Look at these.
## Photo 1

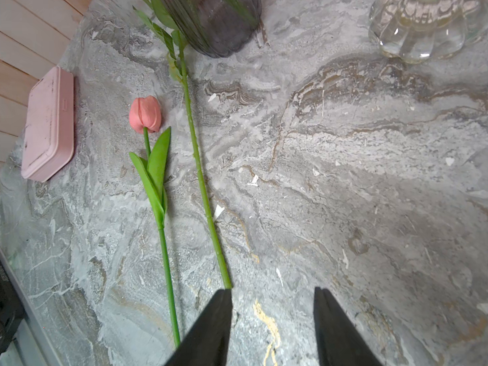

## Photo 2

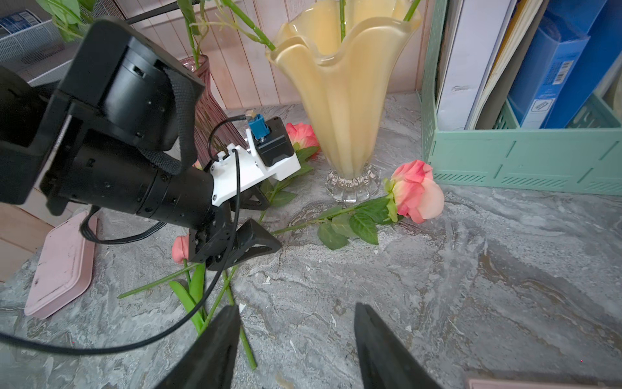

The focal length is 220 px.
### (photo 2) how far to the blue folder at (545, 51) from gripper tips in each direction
right: 242mm, up: 108mm, forward: 190mm

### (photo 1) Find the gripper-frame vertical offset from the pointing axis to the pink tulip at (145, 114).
up: 27mm

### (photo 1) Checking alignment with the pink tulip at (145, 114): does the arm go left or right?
left

